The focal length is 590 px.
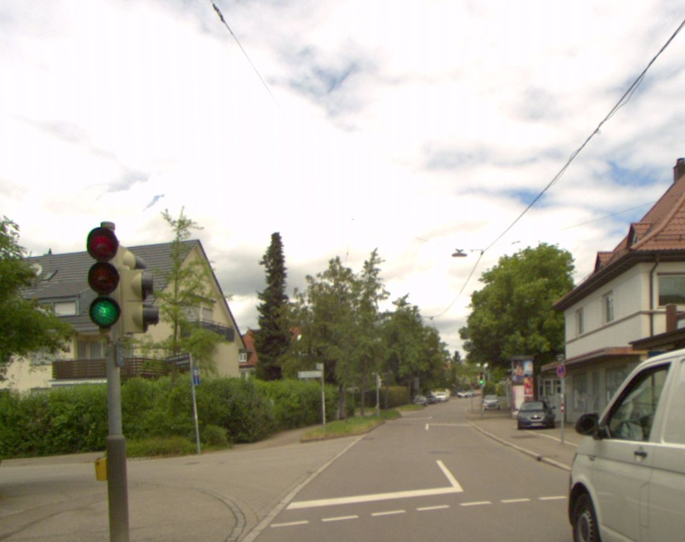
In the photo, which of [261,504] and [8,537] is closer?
[8,537]

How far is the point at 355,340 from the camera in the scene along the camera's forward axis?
96.6 feet

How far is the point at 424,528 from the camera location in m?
7.69

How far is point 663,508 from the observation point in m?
3.38

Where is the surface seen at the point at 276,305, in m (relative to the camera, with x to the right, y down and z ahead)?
(-5.56, 3.25, 52.12)

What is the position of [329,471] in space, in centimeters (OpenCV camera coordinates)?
(-31, 479, 1354)

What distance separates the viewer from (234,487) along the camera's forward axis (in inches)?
457

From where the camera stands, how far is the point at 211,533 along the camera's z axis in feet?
24.3

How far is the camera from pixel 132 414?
22.0m

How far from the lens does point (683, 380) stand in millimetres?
17762

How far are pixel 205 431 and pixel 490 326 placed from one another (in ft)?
67.8

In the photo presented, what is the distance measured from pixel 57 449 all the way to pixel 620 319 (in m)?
26.5

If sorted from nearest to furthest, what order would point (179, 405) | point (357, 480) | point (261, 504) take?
point (261, 504), point (357, 480), point (179, 405)

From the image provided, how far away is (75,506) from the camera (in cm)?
1009

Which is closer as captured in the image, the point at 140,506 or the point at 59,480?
the point at 140,506

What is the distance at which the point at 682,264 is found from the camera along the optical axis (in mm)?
20544

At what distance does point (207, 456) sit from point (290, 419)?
9.76 meters

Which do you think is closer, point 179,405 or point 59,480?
point 59,480

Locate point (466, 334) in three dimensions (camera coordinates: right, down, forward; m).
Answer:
(9.45, 4.84, 43.60)

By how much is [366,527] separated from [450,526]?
3.96ft

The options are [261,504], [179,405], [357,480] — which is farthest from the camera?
[179,405]

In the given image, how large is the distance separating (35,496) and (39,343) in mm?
3263

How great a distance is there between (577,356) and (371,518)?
23.8m
